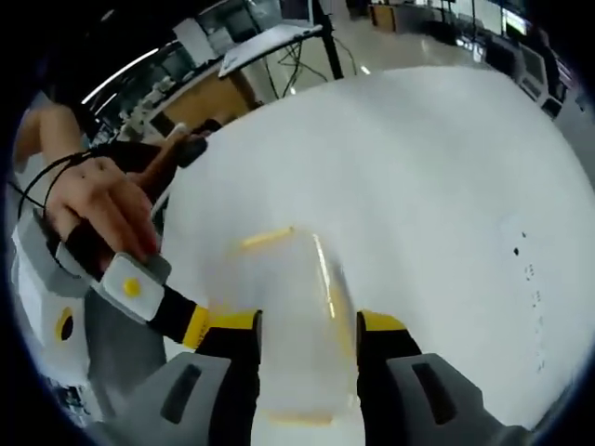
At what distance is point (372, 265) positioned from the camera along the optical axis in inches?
8.23

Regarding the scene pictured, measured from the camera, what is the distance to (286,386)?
0.578ft

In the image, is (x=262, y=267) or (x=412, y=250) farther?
(x=262, y=267)

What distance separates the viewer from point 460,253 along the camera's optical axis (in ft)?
0.585

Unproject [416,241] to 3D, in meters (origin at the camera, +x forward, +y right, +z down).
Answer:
(0.203, 0.128, 0.018)

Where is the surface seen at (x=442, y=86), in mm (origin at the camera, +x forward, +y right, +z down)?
(293, 323, -330)

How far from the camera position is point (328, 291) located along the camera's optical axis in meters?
0.212

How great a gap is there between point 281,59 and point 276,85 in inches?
5.08

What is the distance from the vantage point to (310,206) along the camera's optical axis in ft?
0.859

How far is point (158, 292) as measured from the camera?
0.070 metres

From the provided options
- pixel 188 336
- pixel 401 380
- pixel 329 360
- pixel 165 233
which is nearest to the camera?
pixel 401 380

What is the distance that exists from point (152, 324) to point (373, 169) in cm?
28.6

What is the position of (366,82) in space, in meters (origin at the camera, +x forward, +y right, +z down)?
(0.356, 0.143, -0.337)

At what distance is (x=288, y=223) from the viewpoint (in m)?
0.262

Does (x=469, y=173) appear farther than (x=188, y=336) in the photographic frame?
Yes

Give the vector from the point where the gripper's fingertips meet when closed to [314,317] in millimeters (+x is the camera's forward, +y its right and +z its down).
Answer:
(77, -1, 47)

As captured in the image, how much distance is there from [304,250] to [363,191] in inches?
4.21

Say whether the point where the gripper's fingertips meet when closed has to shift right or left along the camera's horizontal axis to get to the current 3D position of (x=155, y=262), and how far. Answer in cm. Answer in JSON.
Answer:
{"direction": "left", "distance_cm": 9.3}

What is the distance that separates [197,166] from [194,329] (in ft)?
1.384

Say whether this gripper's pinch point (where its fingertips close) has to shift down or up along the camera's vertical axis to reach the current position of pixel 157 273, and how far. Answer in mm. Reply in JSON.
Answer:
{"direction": "up", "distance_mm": 30}

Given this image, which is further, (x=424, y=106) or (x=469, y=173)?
(x=424, y=106)

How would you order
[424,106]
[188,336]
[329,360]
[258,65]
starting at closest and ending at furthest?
[188,336]
[329,360]
[424,106]
[258,65]

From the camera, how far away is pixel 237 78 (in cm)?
144.3

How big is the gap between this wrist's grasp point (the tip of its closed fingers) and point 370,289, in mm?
94

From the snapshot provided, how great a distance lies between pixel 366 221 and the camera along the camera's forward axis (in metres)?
0.231

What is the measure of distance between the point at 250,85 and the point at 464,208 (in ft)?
7.580

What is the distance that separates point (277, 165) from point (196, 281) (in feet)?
0.753
